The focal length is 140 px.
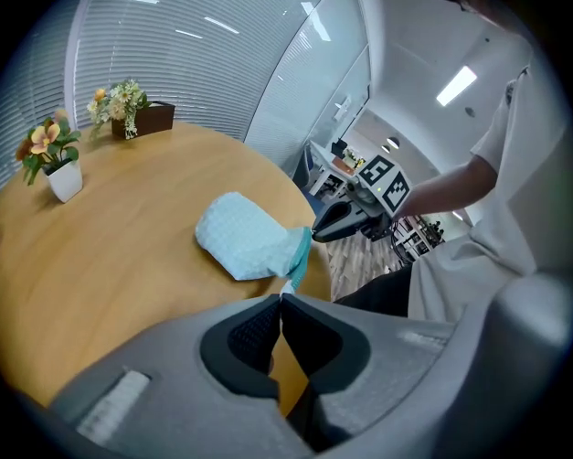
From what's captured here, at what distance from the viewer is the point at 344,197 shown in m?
0.269

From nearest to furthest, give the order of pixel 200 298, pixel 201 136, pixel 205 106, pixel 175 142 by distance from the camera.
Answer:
pixel 200 298, pixel 175 142, pixel 201 136, pixel 205 106

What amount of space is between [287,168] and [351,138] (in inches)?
134.15

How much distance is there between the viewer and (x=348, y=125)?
2.800 meters

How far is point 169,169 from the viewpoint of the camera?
249 millimetres

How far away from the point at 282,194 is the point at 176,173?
0.290m

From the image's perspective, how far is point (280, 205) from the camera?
0.363 metres

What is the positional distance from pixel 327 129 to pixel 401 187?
253.9 centimetres

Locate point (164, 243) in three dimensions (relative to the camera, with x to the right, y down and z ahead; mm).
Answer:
(-177, 22, 160)

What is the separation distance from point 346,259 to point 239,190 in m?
1.738

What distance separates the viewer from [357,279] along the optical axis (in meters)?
1.563

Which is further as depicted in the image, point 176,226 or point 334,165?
point 334,165

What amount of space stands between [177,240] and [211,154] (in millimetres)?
338

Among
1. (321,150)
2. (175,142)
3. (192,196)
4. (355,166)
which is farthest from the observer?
(321,150)

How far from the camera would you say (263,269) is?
186mm

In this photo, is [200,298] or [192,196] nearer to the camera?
[200,298]

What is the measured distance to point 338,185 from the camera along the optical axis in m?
2.750

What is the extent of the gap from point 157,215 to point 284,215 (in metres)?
0.268

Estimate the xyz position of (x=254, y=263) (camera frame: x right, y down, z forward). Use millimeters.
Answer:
(-45, 48, 187)

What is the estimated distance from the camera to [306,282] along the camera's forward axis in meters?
0.249

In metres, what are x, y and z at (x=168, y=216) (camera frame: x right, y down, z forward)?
(-0.197, -0.021, 0.188)

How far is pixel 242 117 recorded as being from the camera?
812mm
